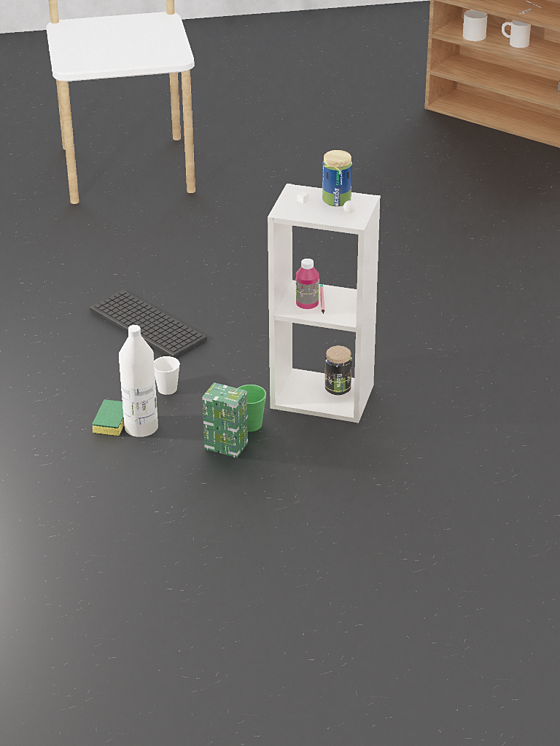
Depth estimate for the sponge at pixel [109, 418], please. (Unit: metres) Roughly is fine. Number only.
4.1

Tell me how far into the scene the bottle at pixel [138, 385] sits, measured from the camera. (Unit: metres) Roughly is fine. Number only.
4.0

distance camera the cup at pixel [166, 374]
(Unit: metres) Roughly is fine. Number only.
4.2

